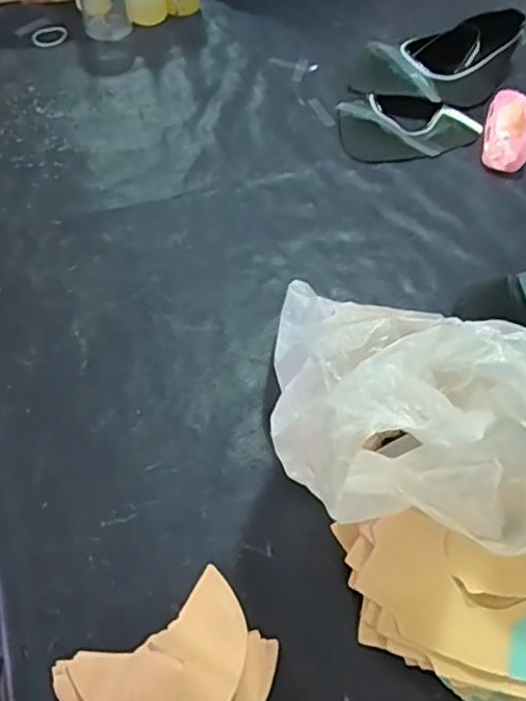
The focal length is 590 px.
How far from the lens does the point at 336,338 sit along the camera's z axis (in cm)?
48.4

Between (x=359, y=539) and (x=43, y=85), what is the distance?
0.786 m

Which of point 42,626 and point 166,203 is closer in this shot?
point 42,626

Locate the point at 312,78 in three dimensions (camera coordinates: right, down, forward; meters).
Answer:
(0.078, -0.429, 0.906)

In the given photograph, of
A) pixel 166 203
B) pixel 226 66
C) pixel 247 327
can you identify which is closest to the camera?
pixel 247 327

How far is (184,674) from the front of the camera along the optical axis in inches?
16.11

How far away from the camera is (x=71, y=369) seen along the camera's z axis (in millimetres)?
587

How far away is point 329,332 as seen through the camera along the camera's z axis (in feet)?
1.628

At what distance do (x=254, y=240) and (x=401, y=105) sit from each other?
337 mm

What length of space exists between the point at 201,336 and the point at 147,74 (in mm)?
500

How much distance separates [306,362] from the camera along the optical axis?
47.8 centimetres

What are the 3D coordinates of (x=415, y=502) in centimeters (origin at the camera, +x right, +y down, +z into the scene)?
(11.4, 11.4, 46.5)

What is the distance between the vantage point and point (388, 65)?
0.861m

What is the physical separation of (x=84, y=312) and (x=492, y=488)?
1.401 feet

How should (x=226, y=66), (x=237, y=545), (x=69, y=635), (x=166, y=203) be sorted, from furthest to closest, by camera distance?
1. (x=226, y=66)
2. (x=166, y=203)
3. (x=237, y=545)
4. (x=69, y=635)

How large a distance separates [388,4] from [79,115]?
60.9cm

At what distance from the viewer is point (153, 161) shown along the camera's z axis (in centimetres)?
76.9

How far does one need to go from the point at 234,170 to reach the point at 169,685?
23.25 inches

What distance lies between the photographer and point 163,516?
51.5cm

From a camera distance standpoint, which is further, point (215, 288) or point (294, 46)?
point (294, 46)

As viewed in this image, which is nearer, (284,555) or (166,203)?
(284,555)

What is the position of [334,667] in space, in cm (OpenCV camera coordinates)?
(5.2, 23.3, 46.1)

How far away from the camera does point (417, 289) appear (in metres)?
0.680
